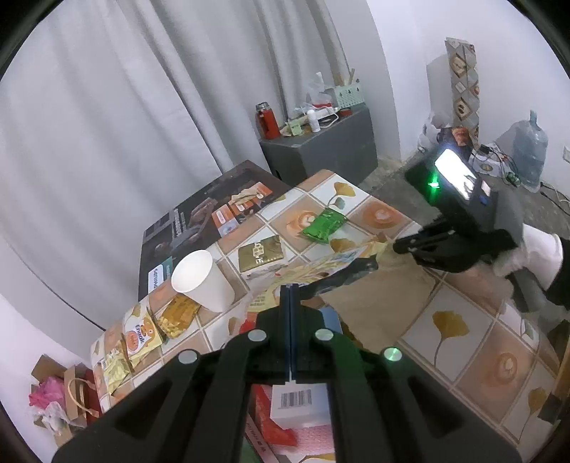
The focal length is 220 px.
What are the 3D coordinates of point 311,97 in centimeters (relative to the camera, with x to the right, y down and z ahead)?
(14.4, -78.3, 101.4)

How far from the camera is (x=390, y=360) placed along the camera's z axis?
6.1 cm

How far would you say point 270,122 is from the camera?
3.100 ft

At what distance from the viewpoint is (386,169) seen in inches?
46.53

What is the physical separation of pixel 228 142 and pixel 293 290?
3.116 feet

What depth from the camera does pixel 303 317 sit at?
0.094 metres

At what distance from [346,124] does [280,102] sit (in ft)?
1.322

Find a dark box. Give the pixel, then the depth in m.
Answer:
(200, 221), 0.647 m

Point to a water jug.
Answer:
(529, 150)

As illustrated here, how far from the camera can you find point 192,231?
0.624m

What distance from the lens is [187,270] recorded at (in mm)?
300

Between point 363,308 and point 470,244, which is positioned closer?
point 470,244

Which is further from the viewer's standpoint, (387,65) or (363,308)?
(387,65)

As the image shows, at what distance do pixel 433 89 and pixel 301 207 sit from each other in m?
1.562

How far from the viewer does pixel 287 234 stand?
0.384 metres

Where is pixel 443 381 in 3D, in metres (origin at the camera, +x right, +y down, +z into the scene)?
(0.168, 0.150, 0.150)

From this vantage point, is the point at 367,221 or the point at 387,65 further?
the point at 387,65

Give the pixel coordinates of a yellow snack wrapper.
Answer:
(321, 265)

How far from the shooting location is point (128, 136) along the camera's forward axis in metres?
0.654

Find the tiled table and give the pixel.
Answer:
(463, 342)

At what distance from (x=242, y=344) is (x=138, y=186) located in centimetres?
98.7
